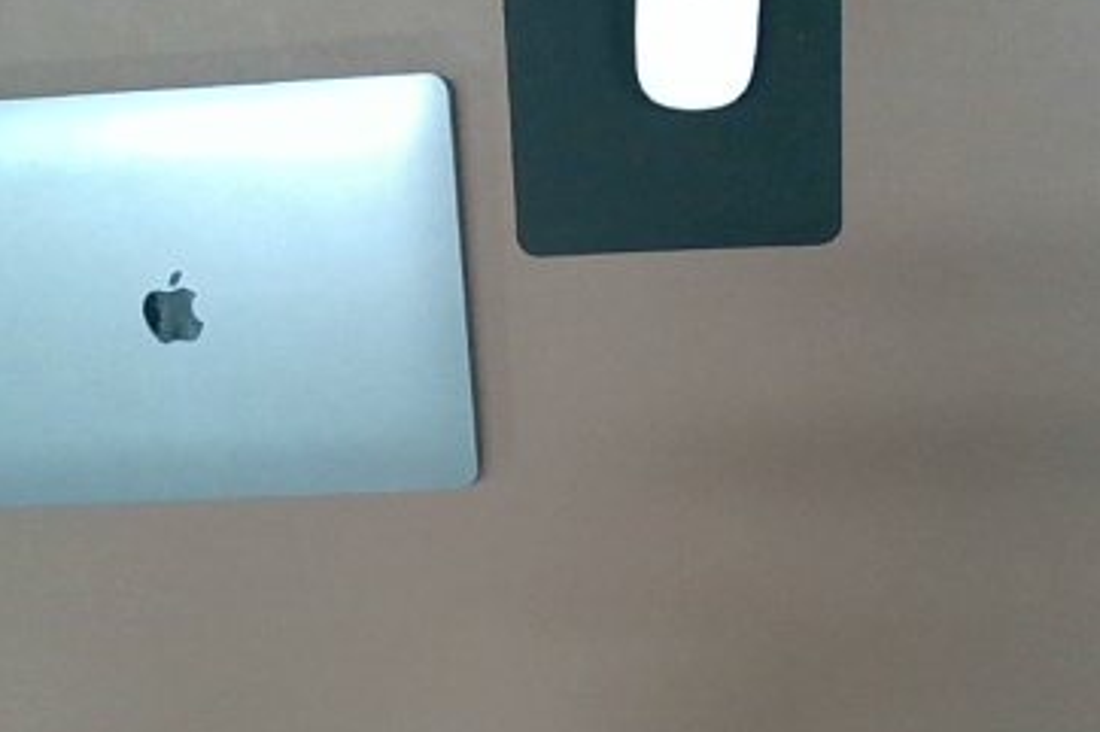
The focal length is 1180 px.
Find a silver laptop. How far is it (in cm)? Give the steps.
Position in the image: (162, 296)
Endpoints: (150, 91), (176, 500)
Size in pixels = √((176 - 150)² + (500 - 91)²) = 410 px
Actual size ≈ 21.4 cm
Distance from the camera = focal length × actual size / size in pixels = 1180 × 21.4 / 410 = 61.6 cm
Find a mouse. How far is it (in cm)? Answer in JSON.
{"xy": [694, 34], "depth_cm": 56.3}
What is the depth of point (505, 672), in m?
0.655
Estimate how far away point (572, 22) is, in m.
0.577
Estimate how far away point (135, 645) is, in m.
0.656
